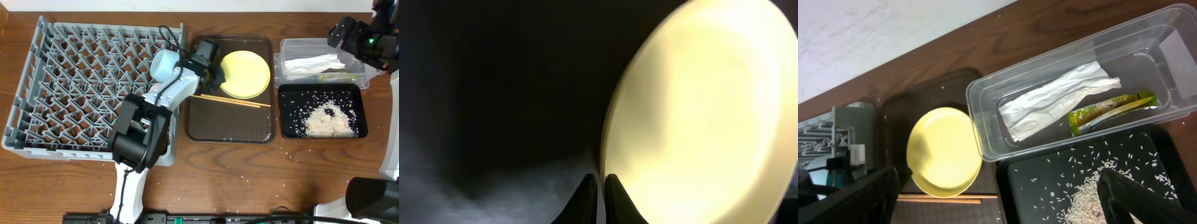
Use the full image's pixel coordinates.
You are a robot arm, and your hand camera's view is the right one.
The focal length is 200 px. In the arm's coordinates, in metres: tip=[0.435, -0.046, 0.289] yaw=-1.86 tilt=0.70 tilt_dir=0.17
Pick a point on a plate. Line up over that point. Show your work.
Plate: at (944, 152)
Spot straight below the gripper: (1052, 159)
Offset right in the image ≈ -0.226 m
Offset up in the image ≈ 0.009 m
Image right, in the arm's axes = (cos(yaw), sin(yaw)) = (cos(-1.86), sin(-1.86)) = (-0.285, -0.958)
Image up, in the arm's axes = (-sin(yaw), cos(yaw)) = (0.958, -0.285)
Move = offset right · image right + offset up · image up = -0.226 · (-0.285, -0.958) + 0.009 · (0.958, -0.285) = (0.073, 0.214) m
New position = tip + move = (0.435, -0.046) + (0.073, 0.214) = (0.508, 0.168) m
Length of the move = √(0.073² + 0.214²) = 0.226 m
Lined up before the move (within 0.02 m)? 0.226 ≥ 0.02, so no
